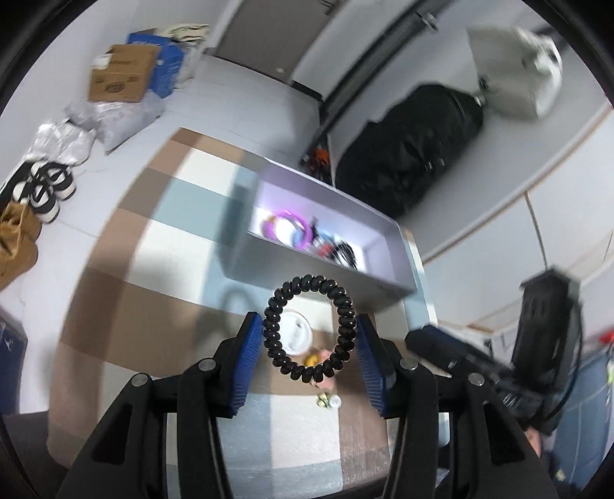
How far away does the surface at (x=238, y=95) sit from the point where this was shot (centimeters)? Roughly is fine.
=> 127
Report the depth value at the surface at (x=321, y=82). Measure in centimeters. Roughly is fine.
=> 188
Which is at a greater distance from the camera, the surface at (x=117, y=302) or the surface at (x=457, y=138)?
=> surface at (x=457, y=138)
Which is nearer to us in this shot, the surface at (x=180, y=92) or the surface at (x=431, y=227)?
=> surface at (x=431, y=227)
